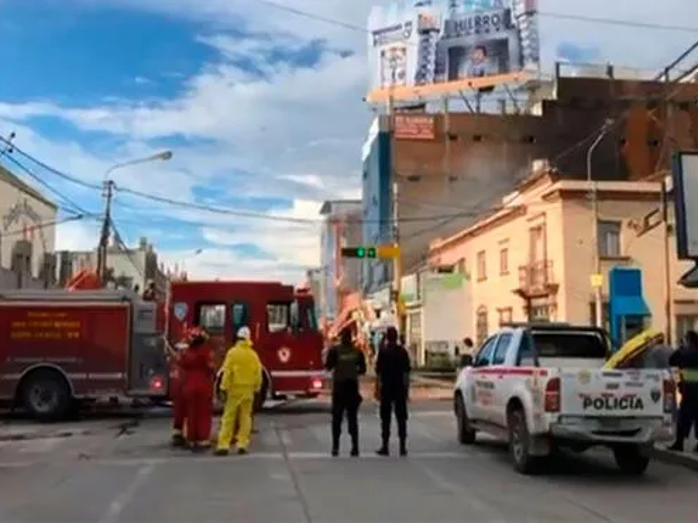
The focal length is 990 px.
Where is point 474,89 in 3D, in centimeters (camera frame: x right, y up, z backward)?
(835, 1145, -6614)

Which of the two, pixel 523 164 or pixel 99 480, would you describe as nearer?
pixel 99 480

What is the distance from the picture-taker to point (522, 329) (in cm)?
1392

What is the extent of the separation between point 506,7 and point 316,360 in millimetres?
48578

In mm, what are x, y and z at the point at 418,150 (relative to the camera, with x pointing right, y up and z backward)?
(4478, 7217, -64410)

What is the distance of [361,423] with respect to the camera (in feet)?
64.9

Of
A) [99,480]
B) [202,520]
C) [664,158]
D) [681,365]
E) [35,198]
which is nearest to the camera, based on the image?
[202,520]

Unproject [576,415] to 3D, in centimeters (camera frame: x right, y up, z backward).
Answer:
(275, -186, -1204)

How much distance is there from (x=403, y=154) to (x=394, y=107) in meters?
5.85

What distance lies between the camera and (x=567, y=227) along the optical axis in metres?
38.1

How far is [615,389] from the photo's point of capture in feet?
39.8

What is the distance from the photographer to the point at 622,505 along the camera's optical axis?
34.0 ft

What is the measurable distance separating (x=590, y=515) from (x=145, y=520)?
4282 millimetres

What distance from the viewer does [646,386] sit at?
1222 cm

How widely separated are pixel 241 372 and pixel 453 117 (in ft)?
170

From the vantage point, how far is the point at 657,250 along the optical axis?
128 ft

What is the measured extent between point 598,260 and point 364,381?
1015 cm

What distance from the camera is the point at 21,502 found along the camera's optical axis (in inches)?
415

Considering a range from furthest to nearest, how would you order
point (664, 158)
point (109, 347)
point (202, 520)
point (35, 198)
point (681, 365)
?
point (664, 158)
point (35, 198)
point (109, 347)
point (681, 365)
point (202, 520)

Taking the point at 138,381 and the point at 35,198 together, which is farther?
the point at 35,198

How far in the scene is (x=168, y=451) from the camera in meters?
15.3

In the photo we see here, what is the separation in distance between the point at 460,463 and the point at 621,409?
104 inches

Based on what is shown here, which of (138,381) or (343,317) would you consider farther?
(343,317)
